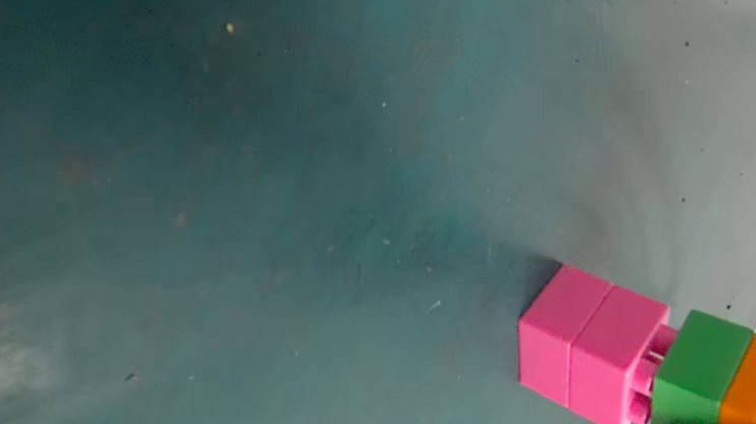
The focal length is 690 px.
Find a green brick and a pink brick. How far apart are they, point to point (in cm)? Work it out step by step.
Green brick: at (712, 342), depth ≈ 20.7 cm
Pink brick: at (569, 301), depth ≈ 22.1 cm
Difference across the image ≈ 4.1 cm
Depth difference = 22.1 - 20.7 = 1.4 cm
Straight-line distance = √(difference across the image² + depth difference²) = √(4.1² + 1.4²) = 4.3 cm
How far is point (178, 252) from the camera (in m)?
0.108
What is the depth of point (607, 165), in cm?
23.8
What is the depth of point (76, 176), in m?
0.091
